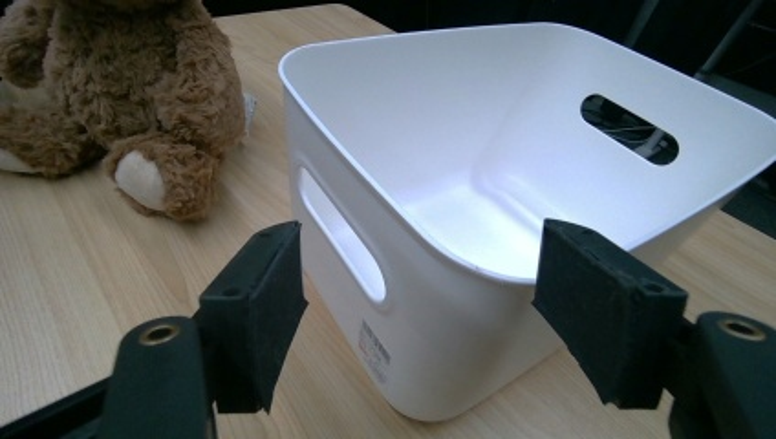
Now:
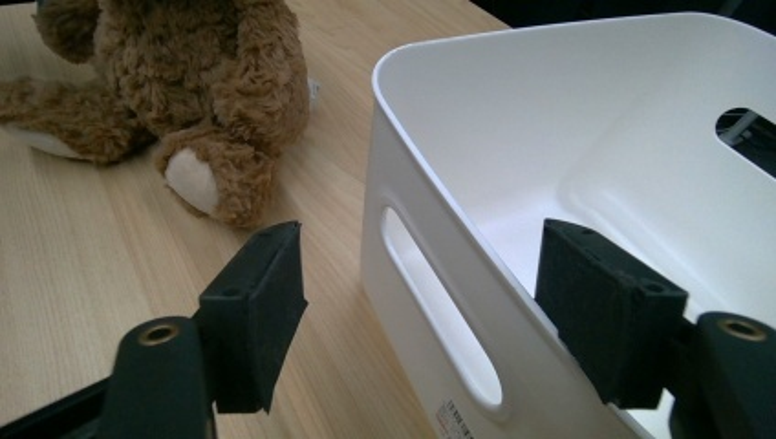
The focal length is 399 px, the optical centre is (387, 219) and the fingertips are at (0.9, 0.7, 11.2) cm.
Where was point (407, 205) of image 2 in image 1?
[318, 165]
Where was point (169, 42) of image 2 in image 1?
[115, 61]
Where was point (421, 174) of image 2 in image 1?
[330, 146]
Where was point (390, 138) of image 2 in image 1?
[300, 112]
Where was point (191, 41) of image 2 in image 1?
[134, 59]
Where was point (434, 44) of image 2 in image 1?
[333, 45]
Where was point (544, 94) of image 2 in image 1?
[440, 89]
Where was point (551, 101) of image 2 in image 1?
[448, 95]
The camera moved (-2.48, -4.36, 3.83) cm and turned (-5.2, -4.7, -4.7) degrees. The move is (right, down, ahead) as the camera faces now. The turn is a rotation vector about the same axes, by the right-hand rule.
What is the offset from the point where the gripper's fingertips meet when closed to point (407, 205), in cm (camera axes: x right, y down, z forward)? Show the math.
In image 1: (318, 165)
Lens distortion: small
Without the rotation = (318, 165) rotated by (5.2, 4.7, 4.7) degrees = (357, 124)
Disparity in y = 124 - 205 = -81 px
Pixels from centre = 124 - 219 = -95 px
Depth = (focal length * move down - pixels from centre * move ahead) / disparity = (399 * (-4.36) - (-95) * 3.83) / (-81) = (-1739.64 - (-363.85)) / (-81) = -1375.79 / (-81) = 17.0 cm
Right of the camera = (x - centre x) * depth / focal length = (407 - 387) * 17.0 / 399 = 0.9 cm
Down from the camera = (y - centre y) * depth / focal length = (205 - 219) * 17.0 / 399 = -0.6 cm
From the fingertips = (right, down, depth) - fingertips = (0.9, -0.6, 17.0) - (0.9, 0.7, 11.2) = (0.0, -1.3, 5.8) cm
Between the fingers? no
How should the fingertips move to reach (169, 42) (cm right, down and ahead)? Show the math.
In image 1: (115, 61)
Lens distortion: small
Without the rotation = (115, 61) rotated by (5.2, 4.7, 4.7) degrees = (165, 6)
Disparity in y = 6 - 42 = -36 px
Pixels from centre = 6 - 219 = -213 px
Depth = (focal length * move down - pixels from centre * move ahead) / disparity = (399 * (-4.36) - (-213) * 3.83) / (-36) = (-1739.64 - (-815.79)) / (-36) = -923.85 / (-36) = 25.7 cm
Right of the camera ~ -14.2 cm
Down from the camera ~ -11.5 cm
From the fingertips = (right, down, depth) - fingertips = (-14.2, -11.5, 25.7) - (0.9, 0.7, 11.2) = (-15.1, -12.2, 14.5) cm
Between the fingers? no
